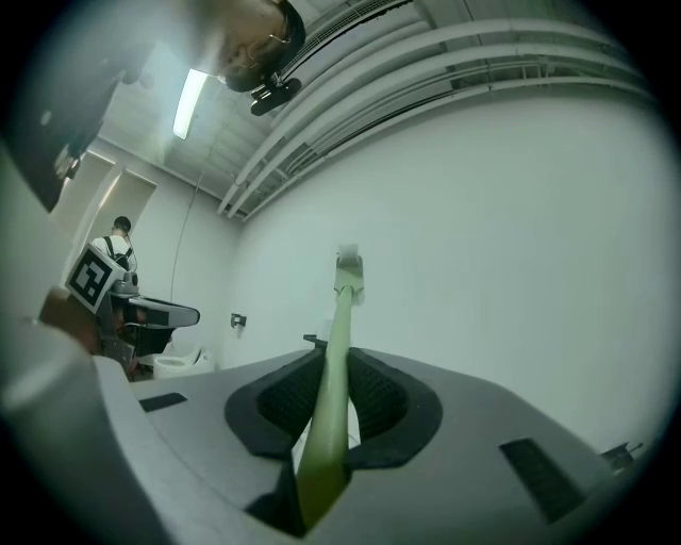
- How much distance separates the camera from point <237, 234>?
- Along the camera's viewing axis, point <237, 234> is 245 cm out.
- Estimate how far from the lens point <311, 281> is.
- The distance from the camera to point <311, 281> comes out to 100 cm.
- Is it more than 200 cm from the camera to point <285, 166>? Reply YES or NO.
- NO
- Need to know the nearer one: point <231, 299> or point <367, 165>.
- Of the two, point <231, 299> and point <367, 165>, the one nearest the camera is point <367, 165>.
